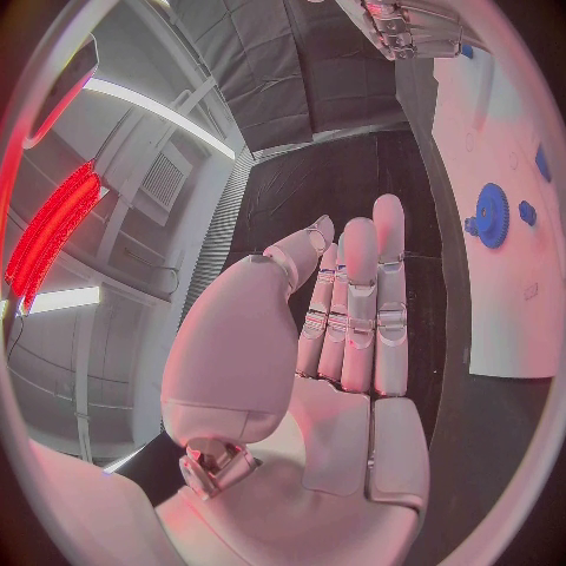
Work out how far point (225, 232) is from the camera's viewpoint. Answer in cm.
Around 123.8 centimeters.
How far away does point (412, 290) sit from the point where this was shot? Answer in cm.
Around 58.5 centimeters.
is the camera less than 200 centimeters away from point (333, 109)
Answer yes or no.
Yes.
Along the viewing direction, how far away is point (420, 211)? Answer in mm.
Around 627 millimeters.
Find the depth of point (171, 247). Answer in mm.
Around 1653 millimeters.
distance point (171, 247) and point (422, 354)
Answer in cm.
Around 237.3 centimeters.
